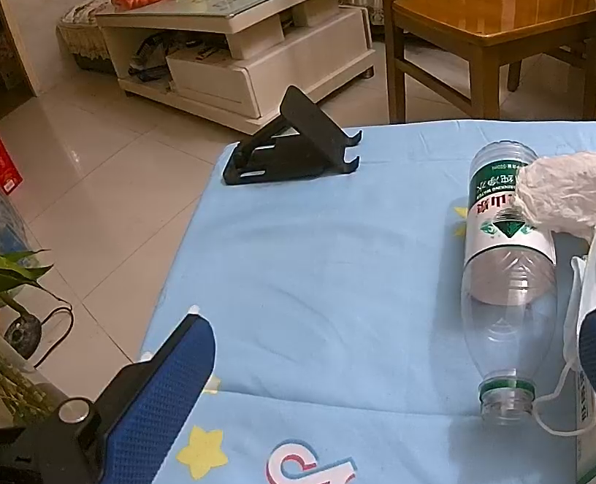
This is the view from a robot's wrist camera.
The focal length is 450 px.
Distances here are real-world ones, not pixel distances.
Query: Find the distance between pixel <235, 100> and pixel <201, 4>. Reply in plain English.
Result: Approximately 34.1cm.
Query: Farther one, pixel <542, 452> or pixel <201, 4>? Reply in plain English.
Result: The more distant is pixel <201, 4>.
Query: Can you tell how far pixel <189, 288> is from the camera? Reply in plain English.
Result: I'd say 38.5cm.
Query: Give me the depth of pixel <235, 100>. Reply in plain English.
Result: About 134.9cm.
Query: How far from the camera would you say pixel <538, 350> is? Reply in plain English.
Result: 23.6cm or so.
Query: Say how far pixel <542, 452> is from pixel <462, 193>. Reply in plain English.
Result: Estimated: 24.1cm.
